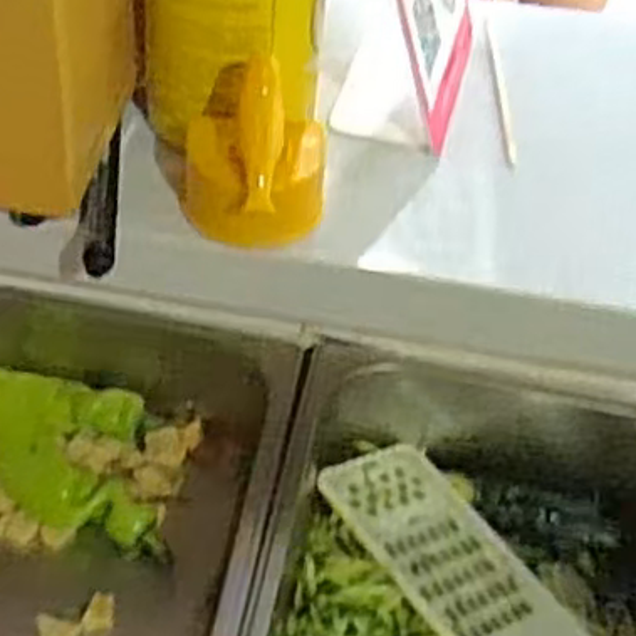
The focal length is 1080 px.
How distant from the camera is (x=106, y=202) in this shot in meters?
0.552

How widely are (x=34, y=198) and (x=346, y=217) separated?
16.5 cm

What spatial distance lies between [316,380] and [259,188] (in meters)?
0.203

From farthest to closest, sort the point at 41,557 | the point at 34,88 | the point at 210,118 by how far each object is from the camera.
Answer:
the point at 41,557, the point at 210,118, the point at 34,88

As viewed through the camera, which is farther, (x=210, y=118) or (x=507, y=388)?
(x=507, y=388)

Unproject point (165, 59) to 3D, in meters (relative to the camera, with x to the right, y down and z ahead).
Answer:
(-0.082, -0.140, 0.574)

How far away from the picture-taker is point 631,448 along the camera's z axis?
0.740m

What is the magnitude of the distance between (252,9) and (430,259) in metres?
0.158

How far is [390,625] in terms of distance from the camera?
0.642m

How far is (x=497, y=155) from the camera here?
24.78 inches

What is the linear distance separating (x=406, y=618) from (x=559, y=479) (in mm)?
163

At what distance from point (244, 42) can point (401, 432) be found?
1.006 feet

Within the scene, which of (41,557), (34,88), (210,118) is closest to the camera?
(34,88)

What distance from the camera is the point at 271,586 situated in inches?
22.95

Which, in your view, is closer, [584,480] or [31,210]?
[31,210]

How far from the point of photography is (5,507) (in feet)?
2.290

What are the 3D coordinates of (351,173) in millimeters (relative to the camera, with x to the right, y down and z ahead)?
(19, -81, 607)

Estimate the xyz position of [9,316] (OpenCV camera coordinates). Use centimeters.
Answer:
(-21.3, -0.1, 72.8)

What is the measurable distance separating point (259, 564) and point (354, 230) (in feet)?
0.627

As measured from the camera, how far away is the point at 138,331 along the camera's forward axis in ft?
2.477

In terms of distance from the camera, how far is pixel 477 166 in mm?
618

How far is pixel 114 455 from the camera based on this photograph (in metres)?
0.727

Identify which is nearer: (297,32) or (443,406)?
(297,32)
